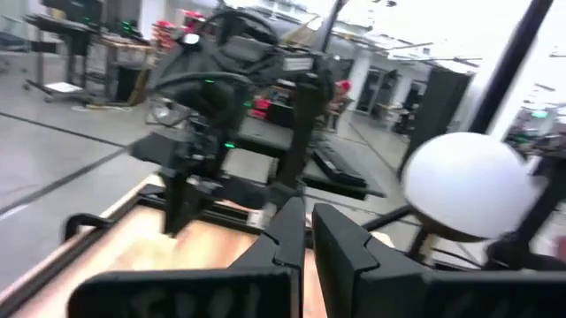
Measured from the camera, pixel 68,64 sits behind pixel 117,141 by 0.67 metres.
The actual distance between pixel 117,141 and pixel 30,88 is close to 1.82 metres.
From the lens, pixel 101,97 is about 3.95 metres away.
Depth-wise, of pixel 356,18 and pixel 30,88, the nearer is pixel 30,88.
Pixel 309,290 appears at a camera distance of 0.60 metres.
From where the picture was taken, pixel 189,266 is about 0.57 metres away.
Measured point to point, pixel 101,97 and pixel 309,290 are 4.41 metres apart.
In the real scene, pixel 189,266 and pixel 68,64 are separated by 4.34 metres, point to point.
